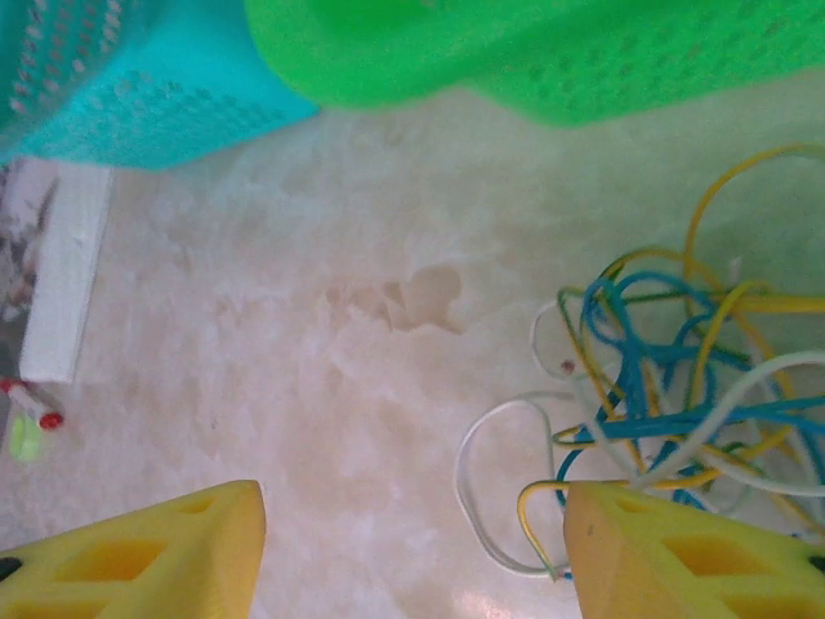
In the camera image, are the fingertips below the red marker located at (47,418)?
Yes.
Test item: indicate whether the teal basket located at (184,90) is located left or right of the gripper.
left
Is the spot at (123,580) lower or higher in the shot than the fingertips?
The spot at (123,580) is lower in the shot.
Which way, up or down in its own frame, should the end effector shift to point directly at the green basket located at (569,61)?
The gripper should go up.
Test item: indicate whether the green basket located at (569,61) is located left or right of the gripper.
right
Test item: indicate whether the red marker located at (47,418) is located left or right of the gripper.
left
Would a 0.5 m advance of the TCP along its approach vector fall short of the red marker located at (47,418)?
No.
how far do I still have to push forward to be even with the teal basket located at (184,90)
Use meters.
0.170 m in the pointing direction.
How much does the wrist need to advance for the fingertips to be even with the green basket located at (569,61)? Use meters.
Estimated 0.063 m.
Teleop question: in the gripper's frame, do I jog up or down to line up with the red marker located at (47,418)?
Go down.
